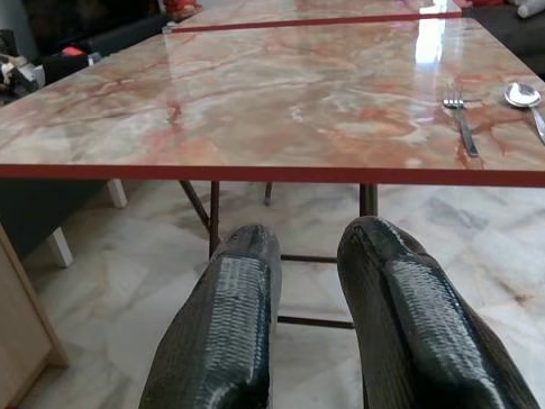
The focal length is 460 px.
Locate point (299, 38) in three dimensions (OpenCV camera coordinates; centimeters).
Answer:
(6.1, -38.1, 104.7)

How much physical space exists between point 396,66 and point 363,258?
757mm

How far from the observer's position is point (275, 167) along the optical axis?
0.48 m

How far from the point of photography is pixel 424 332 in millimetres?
61

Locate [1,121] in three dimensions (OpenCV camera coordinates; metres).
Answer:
(-0.433, -0.132, 0.727)

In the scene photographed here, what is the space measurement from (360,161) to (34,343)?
0.96 meters

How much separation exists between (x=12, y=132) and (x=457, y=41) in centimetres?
82.0

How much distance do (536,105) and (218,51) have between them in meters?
0.69

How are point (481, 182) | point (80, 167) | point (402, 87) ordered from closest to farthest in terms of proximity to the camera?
point (481, 182) < point (80, 167) < point (402, 87)

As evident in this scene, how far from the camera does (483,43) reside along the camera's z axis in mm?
879

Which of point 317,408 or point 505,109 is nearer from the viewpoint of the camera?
point 505,109

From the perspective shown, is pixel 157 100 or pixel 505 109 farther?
pixel 157 100

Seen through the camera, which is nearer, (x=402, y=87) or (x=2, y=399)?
(x=402, y=87)

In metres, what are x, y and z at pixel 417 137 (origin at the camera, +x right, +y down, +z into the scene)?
(0.163, -0.075, 0.510)

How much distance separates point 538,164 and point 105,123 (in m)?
0.56

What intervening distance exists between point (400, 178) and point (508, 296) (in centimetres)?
102.4

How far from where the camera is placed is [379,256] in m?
0.08

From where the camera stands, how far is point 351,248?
0.309 ft

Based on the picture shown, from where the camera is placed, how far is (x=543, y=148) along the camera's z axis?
1.499 feet

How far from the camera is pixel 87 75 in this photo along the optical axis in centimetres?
94.9

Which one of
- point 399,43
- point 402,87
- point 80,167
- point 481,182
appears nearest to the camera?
point 481,182

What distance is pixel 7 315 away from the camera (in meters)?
0.99

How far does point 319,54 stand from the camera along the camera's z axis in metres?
0.90
